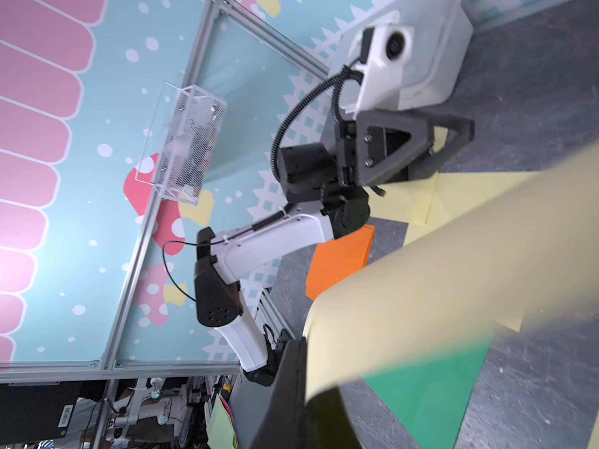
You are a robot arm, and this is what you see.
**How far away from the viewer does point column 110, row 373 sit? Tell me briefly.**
Somewhere near 74.2 cm.

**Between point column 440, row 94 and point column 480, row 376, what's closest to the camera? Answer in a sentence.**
Point column 480, row 376 is the nearer one.

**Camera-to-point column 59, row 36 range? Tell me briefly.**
Close to 55.7 cm.

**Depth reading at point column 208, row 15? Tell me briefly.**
Roughly 64.6 cm.

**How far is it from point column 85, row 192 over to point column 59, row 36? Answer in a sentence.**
My estimate is 32.9 cm.

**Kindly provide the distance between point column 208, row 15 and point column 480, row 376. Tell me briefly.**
About 89.8 cm apart.

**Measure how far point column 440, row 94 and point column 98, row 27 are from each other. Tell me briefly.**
~76.9 cm

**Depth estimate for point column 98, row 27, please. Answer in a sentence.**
It's about 58.1 cm away.

